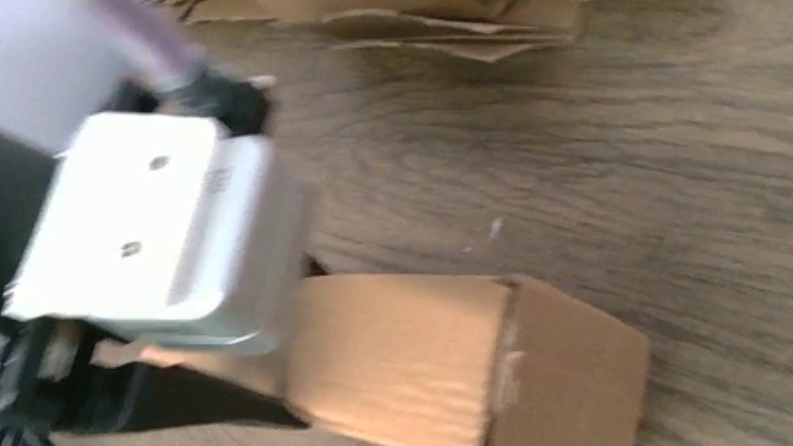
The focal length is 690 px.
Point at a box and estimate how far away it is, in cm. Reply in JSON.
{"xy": [451, 369], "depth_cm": 19.6}
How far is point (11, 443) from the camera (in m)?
0.58
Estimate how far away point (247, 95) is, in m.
0.14
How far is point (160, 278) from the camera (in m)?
0.13
